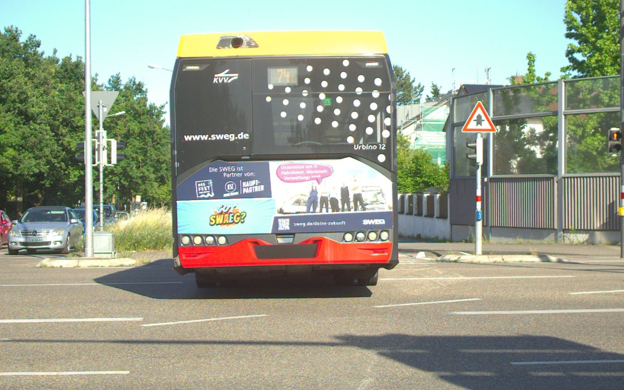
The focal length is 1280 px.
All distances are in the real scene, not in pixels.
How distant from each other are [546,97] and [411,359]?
111ft

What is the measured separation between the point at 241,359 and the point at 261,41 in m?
4.73

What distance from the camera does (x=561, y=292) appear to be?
15.9 m

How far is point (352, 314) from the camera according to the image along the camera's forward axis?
44.5ft

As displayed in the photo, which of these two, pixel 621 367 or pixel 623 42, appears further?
pixel 623 42

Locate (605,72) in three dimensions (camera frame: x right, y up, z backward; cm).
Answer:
(1004, 416, -4358)

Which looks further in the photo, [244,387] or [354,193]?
[354,193]

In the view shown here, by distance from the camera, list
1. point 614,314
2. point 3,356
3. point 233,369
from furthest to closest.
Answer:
point 614,314
point 3,356
point 233,369

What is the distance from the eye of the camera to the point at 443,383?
9204 mm

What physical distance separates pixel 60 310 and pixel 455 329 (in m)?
4.48

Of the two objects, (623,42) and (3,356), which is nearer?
(3,356)

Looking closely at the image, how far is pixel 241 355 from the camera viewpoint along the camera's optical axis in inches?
417

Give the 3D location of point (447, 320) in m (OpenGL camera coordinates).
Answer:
(1.39, -1.27, -13.05)

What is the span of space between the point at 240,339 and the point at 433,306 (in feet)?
10.5

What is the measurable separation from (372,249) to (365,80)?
5.99ft

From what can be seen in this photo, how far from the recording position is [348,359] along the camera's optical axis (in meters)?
10.4

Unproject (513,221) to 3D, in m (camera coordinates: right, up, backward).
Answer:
(7.02, -0.90, -44.54)

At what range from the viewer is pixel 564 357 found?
10.5 meters

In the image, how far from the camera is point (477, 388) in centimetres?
909

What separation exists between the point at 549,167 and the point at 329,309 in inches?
1197

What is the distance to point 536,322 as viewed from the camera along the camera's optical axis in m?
12.9

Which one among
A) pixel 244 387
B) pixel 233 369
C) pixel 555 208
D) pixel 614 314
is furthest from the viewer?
pixel 555 208

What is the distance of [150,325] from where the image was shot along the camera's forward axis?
1261 cm
